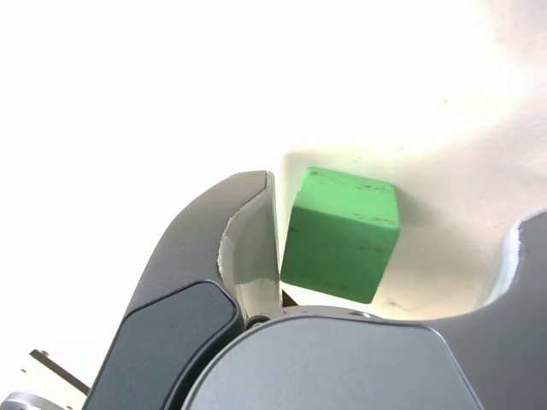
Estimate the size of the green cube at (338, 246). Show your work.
Actual span ~ 5.3 cm
Edges: (327, 293), (356, 176)
Apparent span = sqrt((356 - 327)**2 + (293 - 176)**2) = 121 px
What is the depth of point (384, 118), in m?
0.139
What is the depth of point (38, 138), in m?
0.191
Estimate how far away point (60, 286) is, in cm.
25.9
